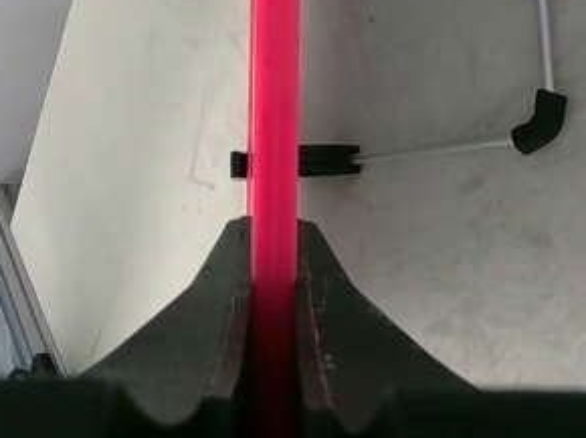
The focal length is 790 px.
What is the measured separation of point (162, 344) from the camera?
0.288 feet

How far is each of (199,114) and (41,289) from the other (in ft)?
0.967

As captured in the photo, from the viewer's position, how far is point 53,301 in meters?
0.667

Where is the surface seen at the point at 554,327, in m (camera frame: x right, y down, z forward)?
(0.093, 0.038, 0.287)

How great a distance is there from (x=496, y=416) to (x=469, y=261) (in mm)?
290

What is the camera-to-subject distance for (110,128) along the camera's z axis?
578 mm

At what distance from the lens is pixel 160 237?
0.516 metres

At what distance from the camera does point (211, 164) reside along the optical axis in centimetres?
46.5

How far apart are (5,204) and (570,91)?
2.026ft

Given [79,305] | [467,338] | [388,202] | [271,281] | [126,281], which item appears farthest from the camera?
[79,305]

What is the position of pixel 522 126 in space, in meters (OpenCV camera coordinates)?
(0.084, -0.034, 0.289)

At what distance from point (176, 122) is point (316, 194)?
5.76 inches

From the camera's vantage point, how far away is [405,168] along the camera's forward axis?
0.343 metres

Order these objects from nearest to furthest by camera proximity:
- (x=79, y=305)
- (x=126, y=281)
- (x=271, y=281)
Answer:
1. (x=271, y=281)
2. (x=126, y=281)
3. (x=79, y=305)

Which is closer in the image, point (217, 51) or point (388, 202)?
point (388, 202)

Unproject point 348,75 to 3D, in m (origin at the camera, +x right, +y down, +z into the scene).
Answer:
(0.026, -0.068, 0.370)

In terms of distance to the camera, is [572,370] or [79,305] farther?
[79,305]

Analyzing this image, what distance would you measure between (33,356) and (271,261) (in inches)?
24.59

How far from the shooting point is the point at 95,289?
23.58 inches

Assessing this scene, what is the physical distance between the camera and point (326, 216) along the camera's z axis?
38.4cm

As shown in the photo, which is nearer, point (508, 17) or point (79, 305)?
point (508, 17)

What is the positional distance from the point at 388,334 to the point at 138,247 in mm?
462

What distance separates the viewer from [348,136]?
37.1 cm
